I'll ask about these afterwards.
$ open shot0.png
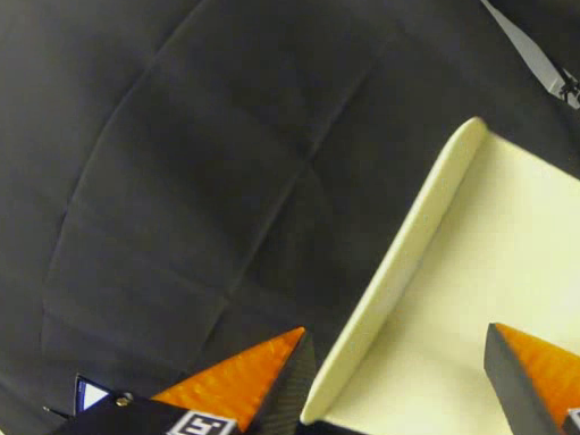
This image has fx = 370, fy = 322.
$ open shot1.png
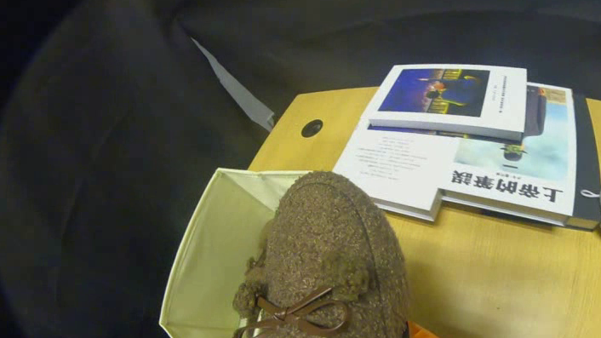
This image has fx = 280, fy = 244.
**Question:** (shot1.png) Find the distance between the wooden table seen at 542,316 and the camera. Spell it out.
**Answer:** Eighteen centimetres.

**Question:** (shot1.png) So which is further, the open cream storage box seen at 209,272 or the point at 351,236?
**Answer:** The open cream storage box seen at 209,272.

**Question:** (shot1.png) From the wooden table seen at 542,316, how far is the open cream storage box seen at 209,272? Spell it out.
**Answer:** Forty-five centimetres.

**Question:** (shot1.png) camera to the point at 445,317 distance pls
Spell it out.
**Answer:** Twenty-five centimetres.

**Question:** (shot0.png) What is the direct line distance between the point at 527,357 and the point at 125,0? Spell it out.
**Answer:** Seventy-eight centimetres.

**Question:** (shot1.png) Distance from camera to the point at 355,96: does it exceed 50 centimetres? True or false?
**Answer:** True.

